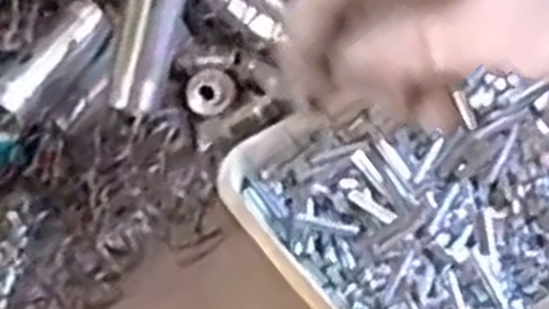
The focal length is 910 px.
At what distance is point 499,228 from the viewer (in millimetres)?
387

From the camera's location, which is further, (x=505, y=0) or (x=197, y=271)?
(x=197, y=271)

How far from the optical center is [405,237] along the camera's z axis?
380 mm

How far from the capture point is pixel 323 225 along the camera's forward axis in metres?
0.384

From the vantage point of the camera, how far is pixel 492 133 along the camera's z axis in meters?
0.398

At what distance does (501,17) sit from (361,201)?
0.137 metres

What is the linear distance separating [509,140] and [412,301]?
9.0cm

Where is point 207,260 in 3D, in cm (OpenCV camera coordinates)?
(-2.9, 4.7, 40.6)

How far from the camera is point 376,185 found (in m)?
0.393

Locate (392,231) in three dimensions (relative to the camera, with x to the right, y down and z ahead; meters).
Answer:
(0.050, 0.032, 0.383)

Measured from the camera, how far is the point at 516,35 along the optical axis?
0.897 ft

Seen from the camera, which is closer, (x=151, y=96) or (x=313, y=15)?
(x=313, y=15)

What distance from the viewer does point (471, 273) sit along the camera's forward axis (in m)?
0.371

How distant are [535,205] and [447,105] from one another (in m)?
0.113

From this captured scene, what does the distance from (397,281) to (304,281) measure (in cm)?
3.9

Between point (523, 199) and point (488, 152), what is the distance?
2.6 cm

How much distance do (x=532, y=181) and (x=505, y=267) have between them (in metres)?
0.042

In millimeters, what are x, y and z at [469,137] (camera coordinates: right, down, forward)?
(87, -8, 400)

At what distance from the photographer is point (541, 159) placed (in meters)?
0.398

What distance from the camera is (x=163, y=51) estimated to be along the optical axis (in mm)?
385

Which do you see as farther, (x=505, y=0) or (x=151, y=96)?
(x=151, y=96)

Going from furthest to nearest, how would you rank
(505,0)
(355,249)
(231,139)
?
(231,139) > (355,249) > (505,0)

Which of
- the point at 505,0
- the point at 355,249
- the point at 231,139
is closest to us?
the point at 505,0
